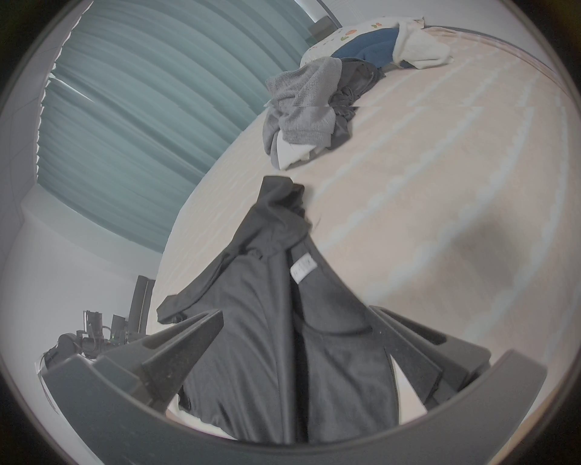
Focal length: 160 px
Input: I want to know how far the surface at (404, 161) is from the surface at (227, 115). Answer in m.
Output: 1.485
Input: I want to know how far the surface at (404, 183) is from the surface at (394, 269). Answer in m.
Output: 0.093
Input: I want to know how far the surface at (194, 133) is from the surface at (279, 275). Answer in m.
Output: 1.583
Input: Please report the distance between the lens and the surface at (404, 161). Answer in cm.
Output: 14.8
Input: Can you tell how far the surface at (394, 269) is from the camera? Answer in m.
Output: 0.119
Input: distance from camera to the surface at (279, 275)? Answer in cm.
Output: 18.1
